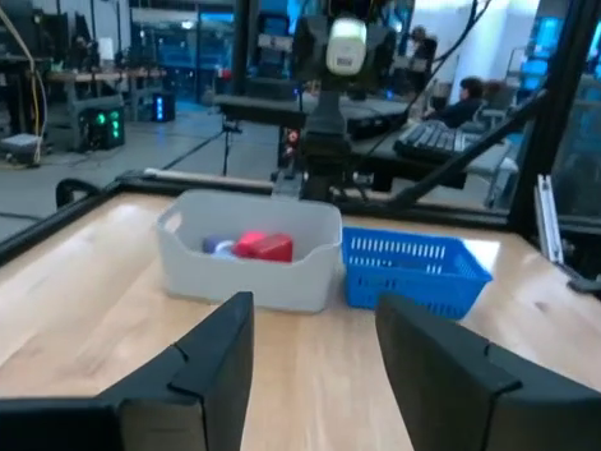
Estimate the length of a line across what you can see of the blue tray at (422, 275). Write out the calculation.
Physical span ≈ 14.3 cm
Edge pixels: (346, 266), (489, 282)
Span in the image = √((489 − 346)² + (282 − 266)²) = 144 px
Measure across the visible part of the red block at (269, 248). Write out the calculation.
Physical span ≈ 5.2 cm
Edge pixels: (249, 248), (292, 248)
Span in the image = 292 − 249 = 43 px
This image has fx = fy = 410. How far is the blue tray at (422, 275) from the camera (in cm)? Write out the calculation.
Depth = focal length × physical span / span in the image = 410 × 14.3 / 144 = 40.7 cm
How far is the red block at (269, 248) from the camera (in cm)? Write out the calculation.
Depth = focal length × physical span / span in the image = 410 × 5.2 / 43 = 49.6 cm
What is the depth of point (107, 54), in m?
4.435
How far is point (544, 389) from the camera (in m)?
0.058
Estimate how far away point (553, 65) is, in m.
0.630
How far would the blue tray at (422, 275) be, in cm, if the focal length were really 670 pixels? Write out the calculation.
Depth = focal length × physical span / span in the image = 670 × 14.3 / 144 = 66.5 cm
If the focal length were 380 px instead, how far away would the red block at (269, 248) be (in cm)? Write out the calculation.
Depth = focal length × physical span / span in the image = 380 × 5.2 / 43 = 46.0 cm
